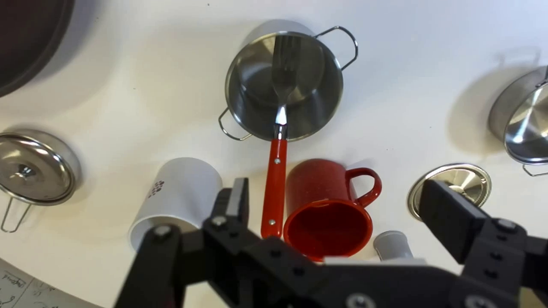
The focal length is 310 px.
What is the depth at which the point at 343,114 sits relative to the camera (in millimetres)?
337

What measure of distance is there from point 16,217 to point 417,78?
52.7 cm

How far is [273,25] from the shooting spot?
0.858 feet

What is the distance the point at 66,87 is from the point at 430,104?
379 millimetres

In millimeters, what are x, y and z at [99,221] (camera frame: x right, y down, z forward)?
(-236, 90, 425)

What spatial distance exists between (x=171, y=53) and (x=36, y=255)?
0.386 metres

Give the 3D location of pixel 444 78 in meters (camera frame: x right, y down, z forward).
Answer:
(0.172, -0.077, 0.317)

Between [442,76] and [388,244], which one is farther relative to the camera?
[388,244]

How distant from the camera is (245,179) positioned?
5.99 inches

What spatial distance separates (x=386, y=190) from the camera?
393mm

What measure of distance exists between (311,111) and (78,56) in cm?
23.2

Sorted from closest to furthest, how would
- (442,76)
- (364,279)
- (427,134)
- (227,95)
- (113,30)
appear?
(364,279)
(227,95)
(113,30)
(442,76)
(427,134)

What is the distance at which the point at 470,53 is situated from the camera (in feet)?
0.995

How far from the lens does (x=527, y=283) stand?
0.116 m

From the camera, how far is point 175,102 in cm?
33.1

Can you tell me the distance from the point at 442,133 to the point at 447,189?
9.39 inches

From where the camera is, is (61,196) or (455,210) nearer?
(455,210)

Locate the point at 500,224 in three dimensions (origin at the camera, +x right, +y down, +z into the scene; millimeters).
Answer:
(82, 25, 113)

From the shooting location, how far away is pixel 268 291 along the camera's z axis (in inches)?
3.75

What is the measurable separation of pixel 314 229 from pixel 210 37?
0.783ft

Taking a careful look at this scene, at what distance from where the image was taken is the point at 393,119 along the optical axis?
1.117 ft

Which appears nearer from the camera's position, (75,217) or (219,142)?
(219,142)

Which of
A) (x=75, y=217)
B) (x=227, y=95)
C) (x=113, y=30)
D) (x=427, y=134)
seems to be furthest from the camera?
(x=75, y=217)
